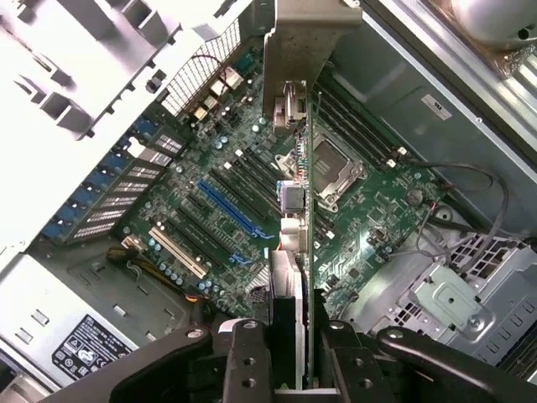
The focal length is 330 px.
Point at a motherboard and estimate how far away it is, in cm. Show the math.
Position in the image: (205, 222)
Endpoints: (177, 287), (349, 96)
Apparent span = sqrt((349 - 177)**2 + (287 - 96)**2) = 257 px
Physical span ~ 32.2 cm
Depth = focal length * physical span / apparent span = 330 * 32.2 / 257 = 41.3 cm
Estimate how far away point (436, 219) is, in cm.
43.3
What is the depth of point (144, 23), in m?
0.378
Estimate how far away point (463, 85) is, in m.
0.266
